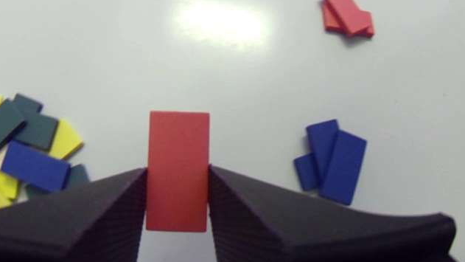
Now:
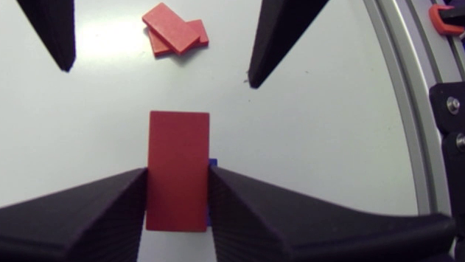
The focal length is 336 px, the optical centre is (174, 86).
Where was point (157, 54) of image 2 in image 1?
[328, 29]
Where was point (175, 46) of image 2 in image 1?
[347, 26]
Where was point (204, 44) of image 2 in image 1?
[369, 36]
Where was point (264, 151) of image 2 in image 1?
[398, 153]
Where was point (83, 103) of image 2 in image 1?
[248, 49]
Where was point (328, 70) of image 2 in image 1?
[459, 100]
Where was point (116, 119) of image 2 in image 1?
[277, 74]
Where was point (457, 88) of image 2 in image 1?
out of view
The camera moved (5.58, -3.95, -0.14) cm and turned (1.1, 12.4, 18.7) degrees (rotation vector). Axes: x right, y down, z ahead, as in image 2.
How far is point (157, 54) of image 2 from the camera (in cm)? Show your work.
Same point in image 1: (328, 29)
Lens distortion: too large to triangulate
Depth ≈ 24.3 cm
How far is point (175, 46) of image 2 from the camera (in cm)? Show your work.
Same point in image 1: (347, 26)
Lens distortion: too large to triangulate
Depth ≈ 23.7 cm
